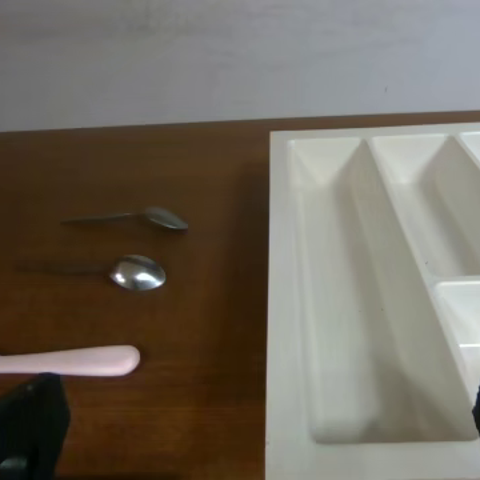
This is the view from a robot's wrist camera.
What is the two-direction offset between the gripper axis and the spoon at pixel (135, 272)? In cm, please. Go 10.5 cm to the left and 9.3 cm down.
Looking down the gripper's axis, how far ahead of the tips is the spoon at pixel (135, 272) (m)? About 0.212 m along the axis.
